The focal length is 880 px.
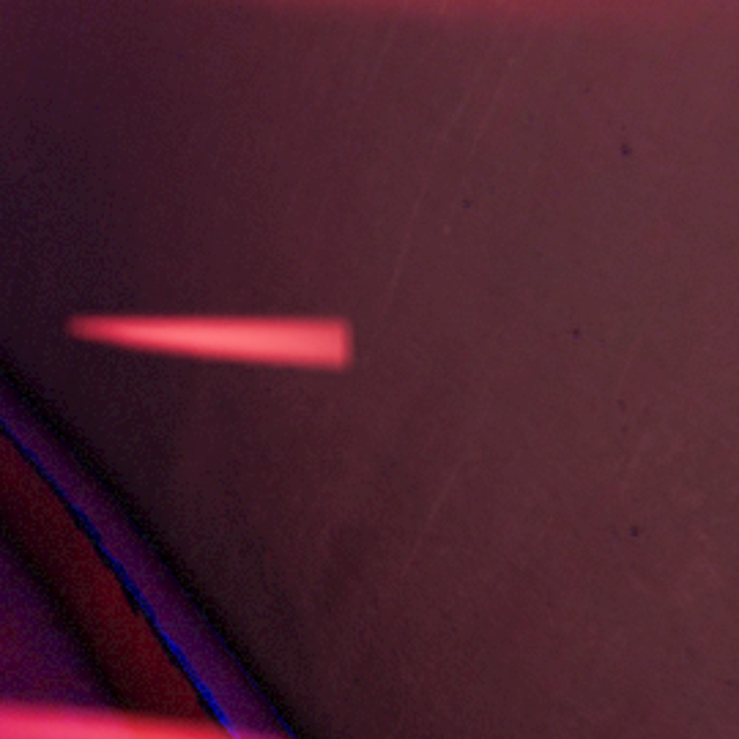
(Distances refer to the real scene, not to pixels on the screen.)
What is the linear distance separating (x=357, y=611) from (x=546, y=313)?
2.61 meters

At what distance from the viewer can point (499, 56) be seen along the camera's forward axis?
572 centimetres

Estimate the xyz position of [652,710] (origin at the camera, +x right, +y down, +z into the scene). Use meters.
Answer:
(1.45, 1.83, 4.86)

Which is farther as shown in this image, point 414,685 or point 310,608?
point 310,608

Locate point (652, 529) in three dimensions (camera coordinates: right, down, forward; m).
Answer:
(1.42, 0.88, 4.94)

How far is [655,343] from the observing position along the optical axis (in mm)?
5006

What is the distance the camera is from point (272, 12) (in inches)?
280

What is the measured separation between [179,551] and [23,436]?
2.64 metres

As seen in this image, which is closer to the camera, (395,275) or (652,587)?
(652,587)

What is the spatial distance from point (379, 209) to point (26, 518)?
18.5 ft

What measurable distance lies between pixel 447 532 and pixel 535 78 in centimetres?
273

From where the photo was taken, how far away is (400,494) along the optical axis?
20.6ft

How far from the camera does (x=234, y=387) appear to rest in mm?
7585

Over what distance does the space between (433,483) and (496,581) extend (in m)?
0.78

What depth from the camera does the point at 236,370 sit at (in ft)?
24.8

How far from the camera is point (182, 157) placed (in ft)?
26.2

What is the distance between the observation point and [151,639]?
764cm

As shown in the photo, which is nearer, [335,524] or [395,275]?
[395,275]

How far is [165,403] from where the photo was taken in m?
8.36

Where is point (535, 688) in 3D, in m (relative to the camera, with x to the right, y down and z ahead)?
(0.97, 1.95, 5.41)

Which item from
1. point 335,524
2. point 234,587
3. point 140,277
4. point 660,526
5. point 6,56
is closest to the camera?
point 660,526

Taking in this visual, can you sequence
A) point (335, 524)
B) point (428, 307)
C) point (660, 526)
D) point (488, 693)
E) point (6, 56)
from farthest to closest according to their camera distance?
point (6, 56) > point (335, 524) > point (428, 307) > point (488, 693) > point (660, 526)

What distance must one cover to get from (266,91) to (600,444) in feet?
12.6
